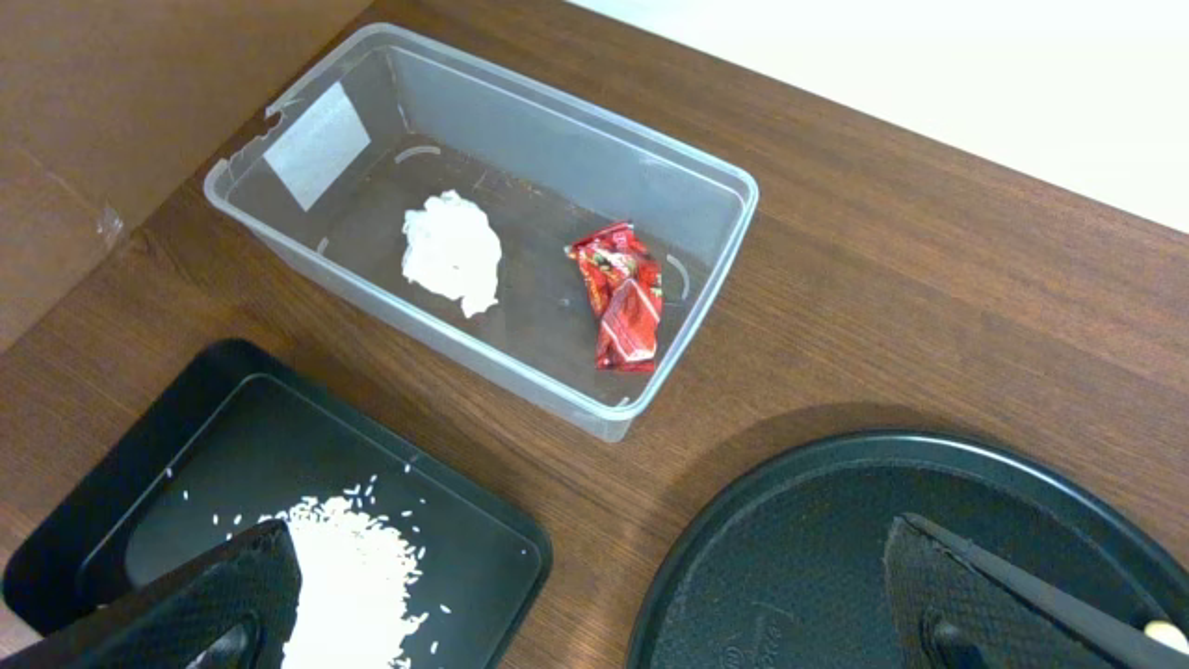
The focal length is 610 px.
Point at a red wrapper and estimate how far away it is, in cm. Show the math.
Pixel: (617, 266)
Opposite edges: (605, 229), (642, 371)
Size in pixels = √((642 − 605)² + (371 − 229)²) = 147 px
Actual size ≈ 10.9 cm
Distance from the camera = focal length × actual size / size in pixels = 610 × 10.9 / 147 = 45.2 cm
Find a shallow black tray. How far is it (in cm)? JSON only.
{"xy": [246, 443], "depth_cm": 40.0}
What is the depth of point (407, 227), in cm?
44.6
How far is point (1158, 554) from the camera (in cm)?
36.1
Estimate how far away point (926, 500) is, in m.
0.39
